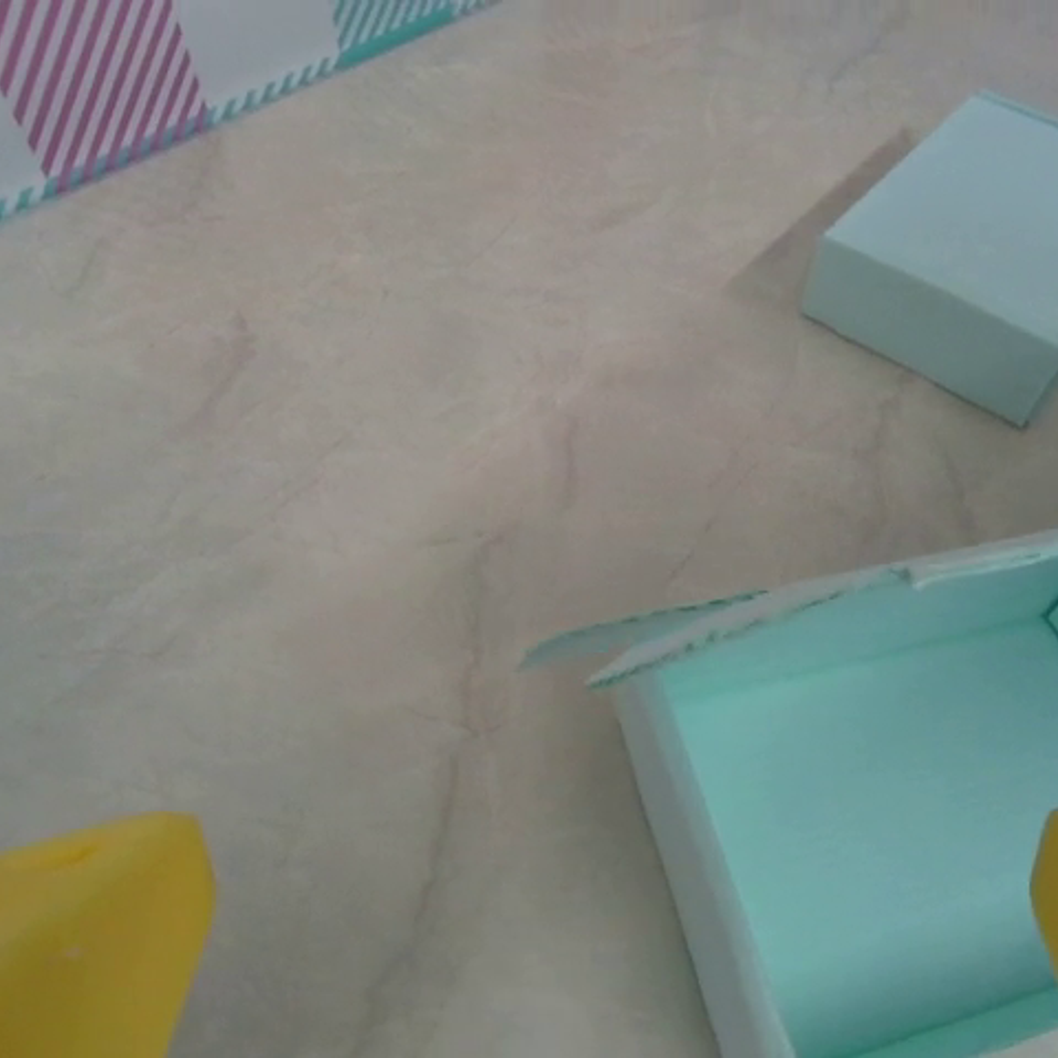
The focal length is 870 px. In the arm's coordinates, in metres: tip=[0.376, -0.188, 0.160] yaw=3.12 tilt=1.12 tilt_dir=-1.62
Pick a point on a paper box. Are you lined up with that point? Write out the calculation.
Paper box: pixel (975, 265)
Going straight down, the gripper lands at: (583, 1045)
Gap right in the picture ≈ 0.142 m
Gap up in the picture ≈ 0.249 m
Picture right, in the arm's axes = (cos(yaw), sin(yaw)) = (cos(3.12), sin(3.12)) = (-1.000, 0.022)
Picture up, in the arm's axes = (-sin(yaw), cos(yaw)) = (-0.022, -1.000)
Move = gap right · picture right + gap up · picture up = 0.142 · (-1.000, 0.022) + 0.249 · (-0.022, -1.000) = (-0.147, -0.246) m
Goal = tip + move = (0.376, -0.188) + (-0.147, -0.246) = (0.229, -0.434) m
Distance to move = √((-0.147)² + (-0.246)²) = 0.287 m
Lined up (within 0.02 m)? 0.287 ≥ 0.02, so no
